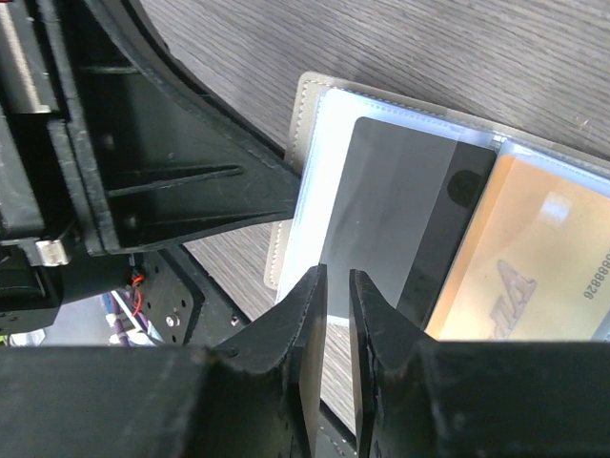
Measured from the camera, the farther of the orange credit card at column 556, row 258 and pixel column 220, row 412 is the orange credit card at column 556, row 258.
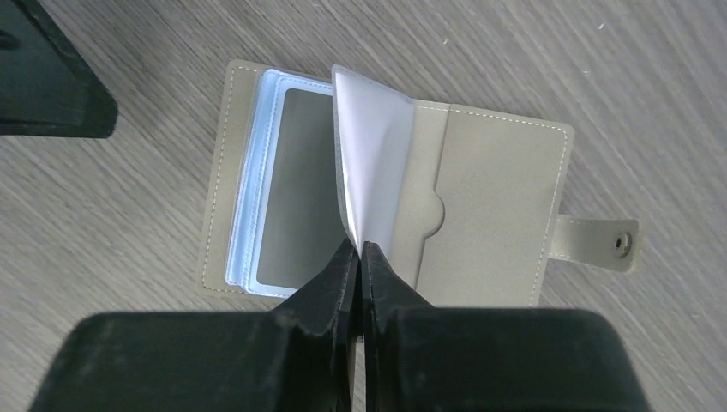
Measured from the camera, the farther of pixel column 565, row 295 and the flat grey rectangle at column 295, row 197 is pixel column 565, row 295.
